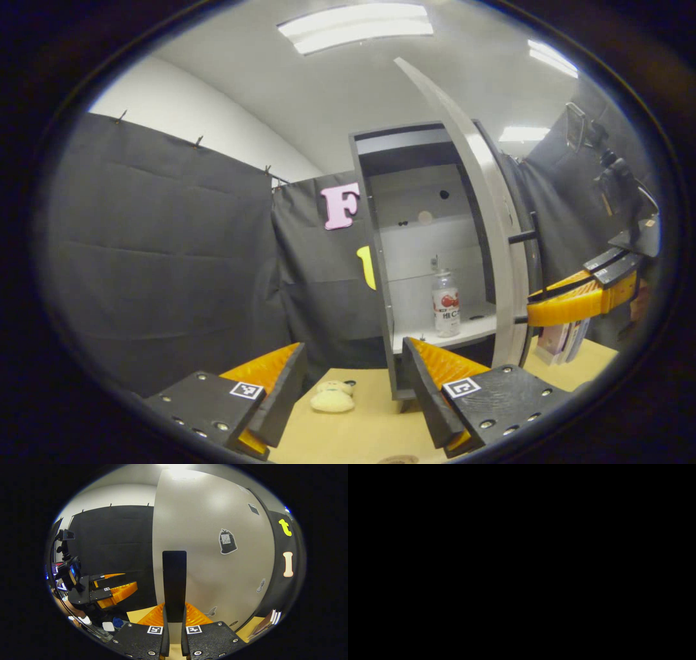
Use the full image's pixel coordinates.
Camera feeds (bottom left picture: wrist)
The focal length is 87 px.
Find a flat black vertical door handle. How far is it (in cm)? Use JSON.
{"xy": [174, 584], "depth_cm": 10.8}
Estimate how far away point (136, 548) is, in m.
0.537
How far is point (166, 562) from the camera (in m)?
0.103
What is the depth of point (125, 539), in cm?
48.8
